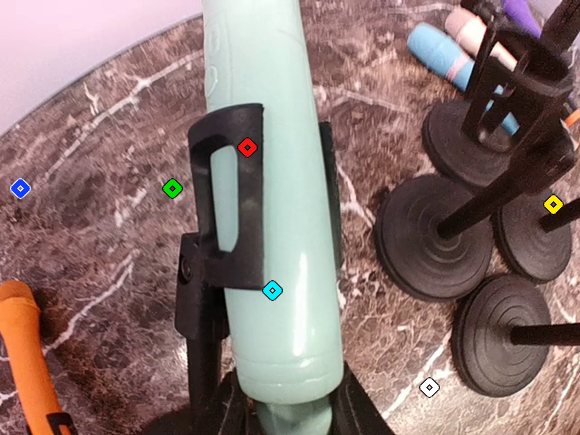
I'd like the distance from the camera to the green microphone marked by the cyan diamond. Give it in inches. 3 inches
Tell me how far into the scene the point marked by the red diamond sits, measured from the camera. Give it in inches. 3 inches
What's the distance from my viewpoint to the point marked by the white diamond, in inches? 8 inches
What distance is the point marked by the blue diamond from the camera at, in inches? 11 inches
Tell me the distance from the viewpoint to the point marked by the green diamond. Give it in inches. 11 inches
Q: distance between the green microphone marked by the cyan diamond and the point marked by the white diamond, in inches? 9 inches
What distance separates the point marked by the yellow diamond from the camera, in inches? 9 inches
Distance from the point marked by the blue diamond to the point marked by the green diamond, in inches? 9 inches
